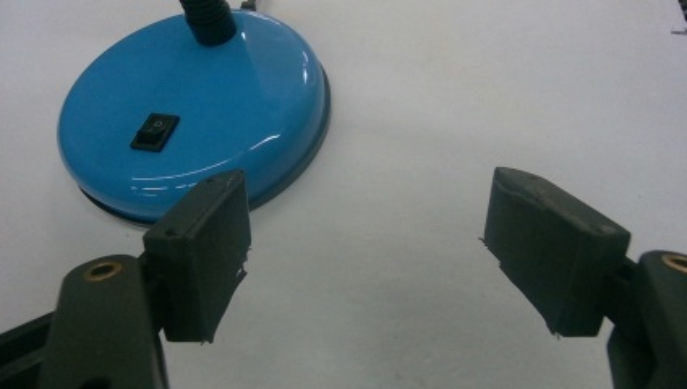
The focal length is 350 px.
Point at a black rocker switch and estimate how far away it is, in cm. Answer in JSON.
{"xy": [153, 133], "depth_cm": 15.7}
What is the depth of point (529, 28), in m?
0.22
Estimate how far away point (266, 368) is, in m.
0.13
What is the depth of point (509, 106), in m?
0.19
